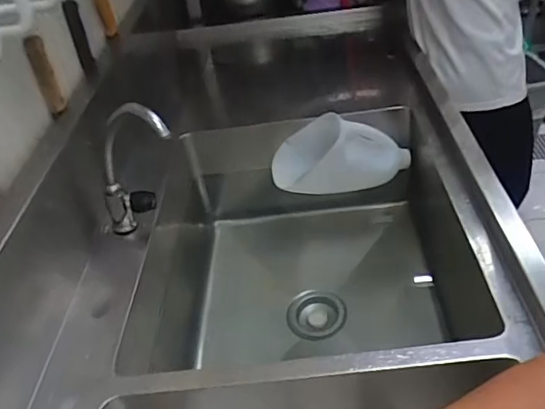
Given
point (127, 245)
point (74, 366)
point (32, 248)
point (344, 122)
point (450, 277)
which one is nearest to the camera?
point (74, 366)

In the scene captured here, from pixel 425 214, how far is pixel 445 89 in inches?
11.74

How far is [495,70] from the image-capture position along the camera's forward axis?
46.15 inches

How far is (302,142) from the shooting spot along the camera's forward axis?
1106mm

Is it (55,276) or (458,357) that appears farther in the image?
(55,276)

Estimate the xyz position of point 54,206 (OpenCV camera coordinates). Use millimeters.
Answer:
(-337, 3, 815)

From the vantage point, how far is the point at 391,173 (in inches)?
43.63

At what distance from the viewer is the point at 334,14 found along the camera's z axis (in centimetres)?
144.9

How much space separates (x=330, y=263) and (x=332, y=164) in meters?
0.30

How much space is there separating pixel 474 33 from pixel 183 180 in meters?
0.72

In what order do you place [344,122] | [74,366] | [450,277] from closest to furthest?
[74,366], [344,122], [450,277]

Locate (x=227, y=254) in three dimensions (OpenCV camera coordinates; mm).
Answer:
(-105, 120, 1217)

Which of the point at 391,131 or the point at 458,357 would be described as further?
the point at 391,131

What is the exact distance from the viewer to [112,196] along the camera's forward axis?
839 mm

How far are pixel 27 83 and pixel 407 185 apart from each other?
0.77 m

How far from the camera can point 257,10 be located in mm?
1551

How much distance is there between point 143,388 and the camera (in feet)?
2.08

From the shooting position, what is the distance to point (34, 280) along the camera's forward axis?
2.539 ft

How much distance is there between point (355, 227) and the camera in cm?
123.5

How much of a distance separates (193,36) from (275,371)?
3.757 feet

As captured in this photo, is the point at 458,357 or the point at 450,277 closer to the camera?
the point at 458,357

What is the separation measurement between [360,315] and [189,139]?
58.0 cm

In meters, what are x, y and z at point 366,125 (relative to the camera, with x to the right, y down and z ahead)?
(0.197, -0.165, 1.053)
